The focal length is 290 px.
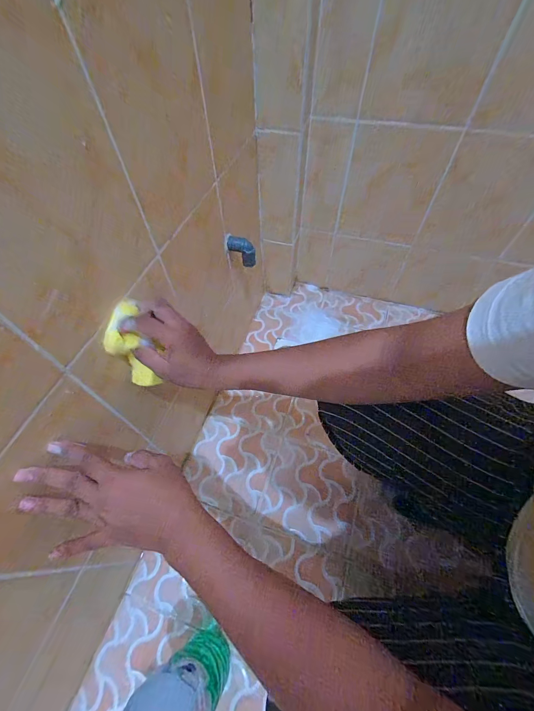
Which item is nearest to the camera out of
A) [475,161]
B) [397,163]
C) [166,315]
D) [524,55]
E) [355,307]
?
[166,315]

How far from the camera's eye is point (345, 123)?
2.086 feet

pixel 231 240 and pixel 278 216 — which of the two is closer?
pixel 231 240

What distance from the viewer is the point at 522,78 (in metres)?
0.48

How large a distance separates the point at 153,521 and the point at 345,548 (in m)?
0.47

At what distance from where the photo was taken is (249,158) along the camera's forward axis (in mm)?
696

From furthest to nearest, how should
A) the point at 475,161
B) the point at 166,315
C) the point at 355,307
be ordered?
the point at 355,307
the point at 475,161
the point at 166,315

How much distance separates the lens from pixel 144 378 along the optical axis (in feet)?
1.29

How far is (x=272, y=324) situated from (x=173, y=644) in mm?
801

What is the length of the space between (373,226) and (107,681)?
1131mm

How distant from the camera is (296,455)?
68.9 centimetres

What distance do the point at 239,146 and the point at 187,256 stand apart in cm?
30.0

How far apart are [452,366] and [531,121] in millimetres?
548

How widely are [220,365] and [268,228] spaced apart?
1.896 feet

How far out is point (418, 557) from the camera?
0.54 metres

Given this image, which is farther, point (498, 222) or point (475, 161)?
point (498, 222)

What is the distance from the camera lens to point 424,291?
90.8 centimetres

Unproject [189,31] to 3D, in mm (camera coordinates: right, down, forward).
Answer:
(-98, -402, 387)

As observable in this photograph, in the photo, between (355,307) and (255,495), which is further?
(355,307)

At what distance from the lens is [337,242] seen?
856 millimetres

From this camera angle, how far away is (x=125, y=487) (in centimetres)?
28.2

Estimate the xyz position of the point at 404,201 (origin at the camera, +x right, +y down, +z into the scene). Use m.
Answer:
(0.334, -0.372, 0.748)

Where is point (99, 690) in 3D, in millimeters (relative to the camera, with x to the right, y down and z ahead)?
(-294, 587, 467)
